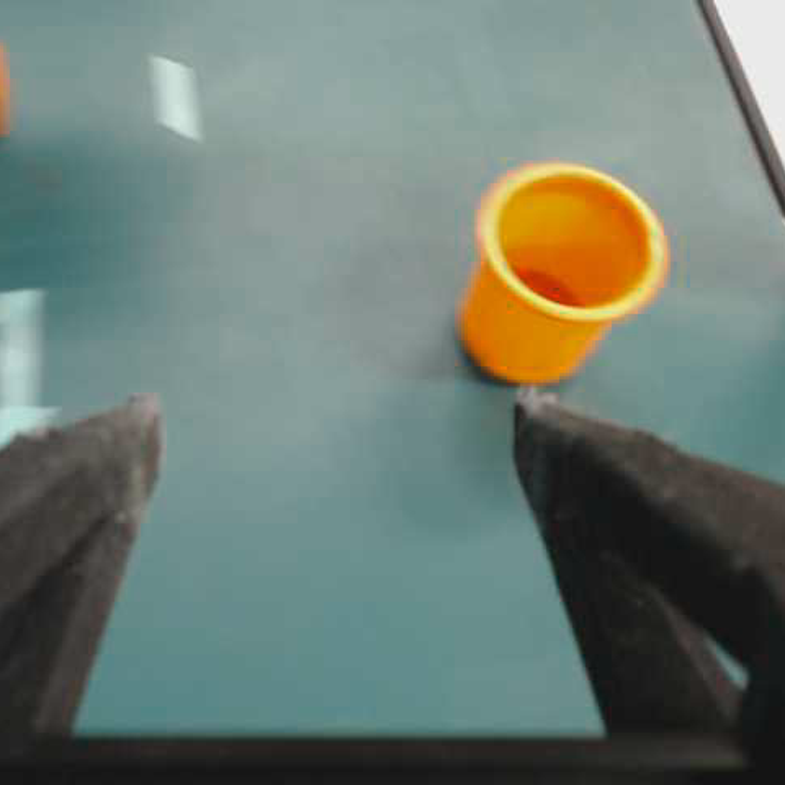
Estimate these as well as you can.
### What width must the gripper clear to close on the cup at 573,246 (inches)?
2.2 in

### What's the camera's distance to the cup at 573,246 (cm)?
37.2 cm

